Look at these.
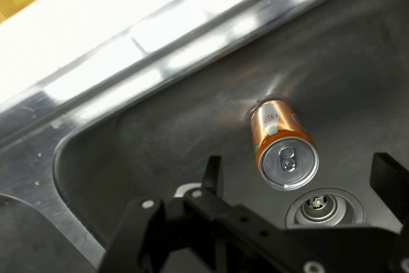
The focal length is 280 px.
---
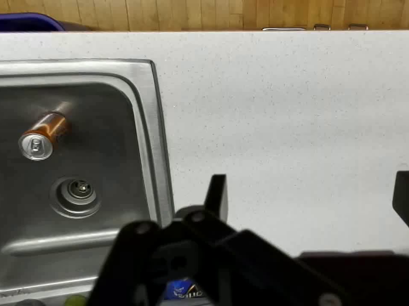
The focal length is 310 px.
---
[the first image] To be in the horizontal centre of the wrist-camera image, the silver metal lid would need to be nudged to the left.
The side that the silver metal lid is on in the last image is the left.
